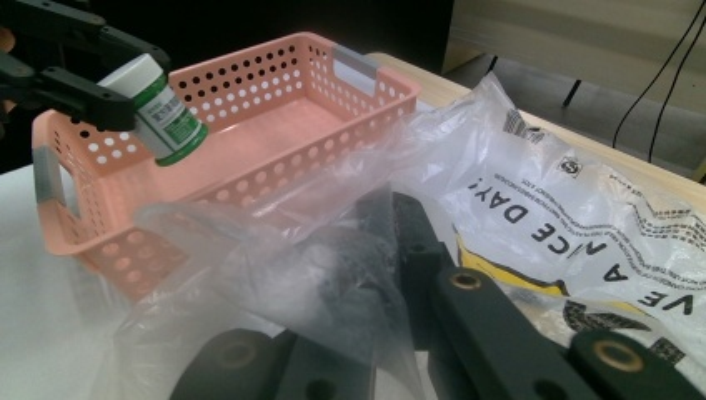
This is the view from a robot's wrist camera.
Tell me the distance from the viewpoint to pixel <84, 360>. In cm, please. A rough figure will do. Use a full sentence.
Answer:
Looking through the camera, pixel <84, 360> is about 25 centimetres away.
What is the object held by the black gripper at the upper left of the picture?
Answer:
A small green and white bottle
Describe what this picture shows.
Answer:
A black robot gripper holds a small green and white bottle over a pink basket, while another black gripper in the foreground is at a clear plastic bag with printing on it.
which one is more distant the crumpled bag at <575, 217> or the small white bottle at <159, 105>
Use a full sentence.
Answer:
Of the crumpled bag at <575, 217> and the small white bottle at <159, 105>, the more remote from the camera is the crumpled bag.
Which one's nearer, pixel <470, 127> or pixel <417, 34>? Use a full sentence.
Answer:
Of pixel <470, 127> and pixel <417, 34>, the lower depth value goes to pixel <470, 127>.
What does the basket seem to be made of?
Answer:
Plastic
